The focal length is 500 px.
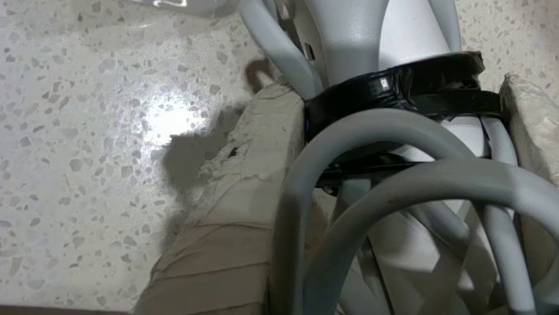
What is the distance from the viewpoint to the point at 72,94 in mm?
221

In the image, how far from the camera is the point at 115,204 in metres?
0.224

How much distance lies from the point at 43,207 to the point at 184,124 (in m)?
0.064

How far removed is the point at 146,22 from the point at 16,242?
10.3cm

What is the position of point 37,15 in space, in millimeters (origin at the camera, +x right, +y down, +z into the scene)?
(-98, -59, 220)

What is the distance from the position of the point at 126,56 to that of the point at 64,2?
0.107 ft

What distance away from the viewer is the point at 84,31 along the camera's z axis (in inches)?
8.72

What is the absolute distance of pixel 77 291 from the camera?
0.222 meters

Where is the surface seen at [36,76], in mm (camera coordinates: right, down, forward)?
(-98, -34, 220)

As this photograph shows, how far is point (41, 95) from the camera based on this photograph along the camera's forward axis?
220 mm

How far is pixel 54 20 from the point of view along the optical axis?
0.722ft

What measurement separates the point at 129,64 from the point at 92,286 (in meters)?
0.093

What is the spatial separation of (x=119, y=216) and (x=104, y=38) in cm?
7.5

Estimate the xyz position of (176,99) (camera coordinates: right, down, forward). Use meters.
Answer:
(-0.043, -0.026, 0.226)

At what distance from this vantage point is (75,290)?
0.728 ft

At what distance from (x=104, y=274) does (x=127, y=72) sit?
85 mm

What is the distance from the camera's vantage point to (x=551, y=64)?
0.250 meters

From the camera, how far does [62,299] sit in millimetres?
222
